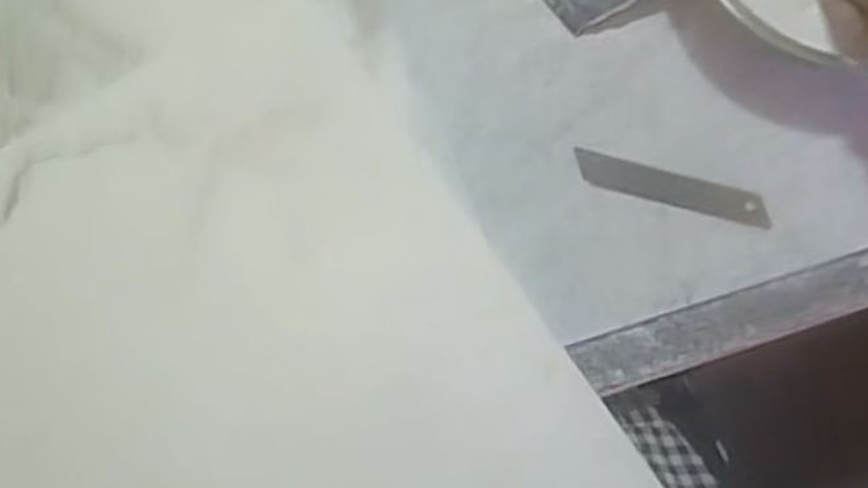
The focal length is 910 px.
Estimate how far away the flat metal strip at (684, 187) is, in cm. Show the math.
Edge pixels: (577, 165), (769, 214)
Actual size ≈ 10.1 cm
Size in the image = √((769 − 577)² + (214 − 165)²) = 198 px
Depth = focal length × actual size / size in the image = 910 × 10.1 / 198 = 46.4 cm
